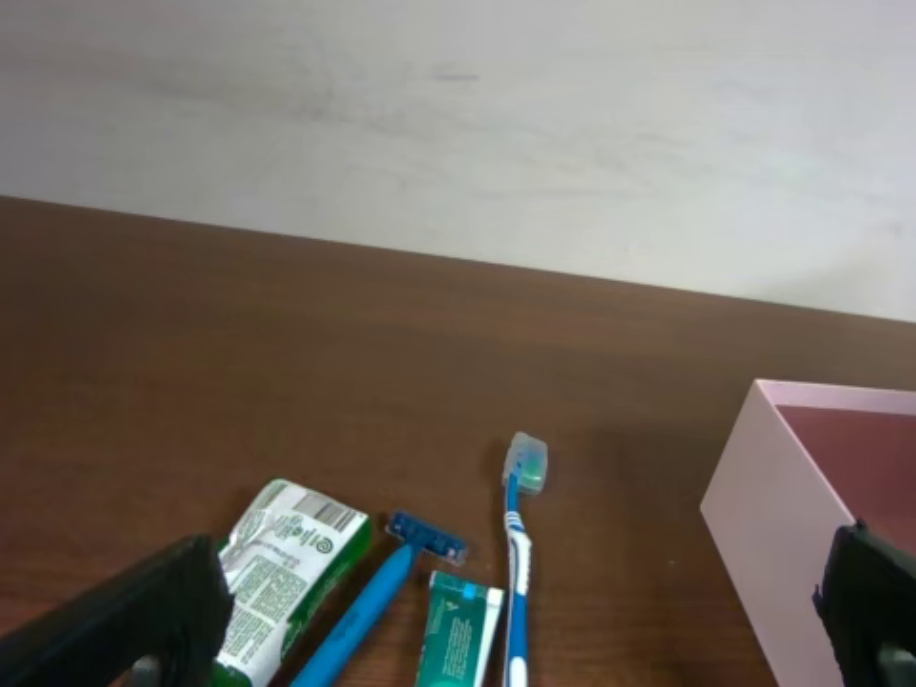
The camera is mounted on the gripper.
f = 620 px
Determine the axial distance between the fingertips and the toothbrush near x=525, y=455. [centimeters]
Approximately 22 cm.
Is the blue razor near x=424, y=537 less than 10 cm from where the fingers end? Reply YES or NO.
NO
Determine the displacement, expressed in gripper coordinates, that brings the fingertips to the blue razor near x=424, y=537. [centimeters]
You'd move 5 cm left, 14 cm down and 16 cm forward.
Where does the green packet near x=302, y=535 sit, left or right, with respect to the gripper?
Left.
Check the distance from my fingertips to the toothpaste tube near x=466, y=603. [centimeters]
Looks like 20 cm.
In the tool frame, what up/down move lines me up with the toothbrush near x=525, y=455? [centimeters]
In the gripper's own frame, the vertical correction needed to align with the toothbrush near x=525, y=455 is 14 cm down.
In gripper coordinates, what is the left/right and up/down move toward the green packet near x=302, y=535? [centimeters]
Move 10 cm left and 12 cm down.
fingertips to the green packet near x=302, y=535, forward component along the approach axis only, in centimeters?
Estimated 13 cm.
